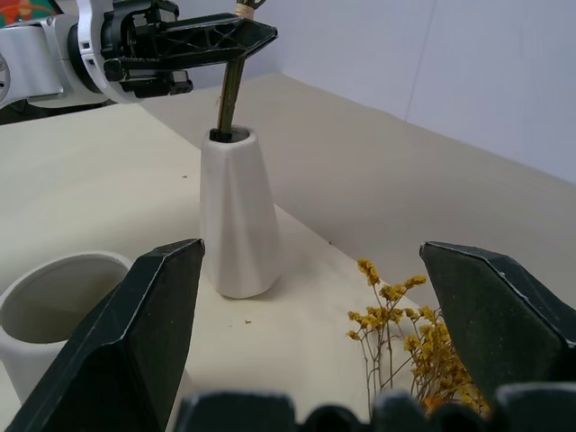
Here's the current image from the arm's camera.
Determine whether the surface at [533, 103] or the surface at [88, 72] is closer to the camera.
Should be the surface at [88, 72].

Work out which of the surface at [229, 51] and the surface at [212, 319] is closer to the camera.
The surface at [229, 51] is closer to the camera.

Check if the surface at [203, 158] is closer to camera than the surface at [549, 40].
Yes

Say the depth of the surface at [136, 40]. (in millimeters)
Around 218mm.

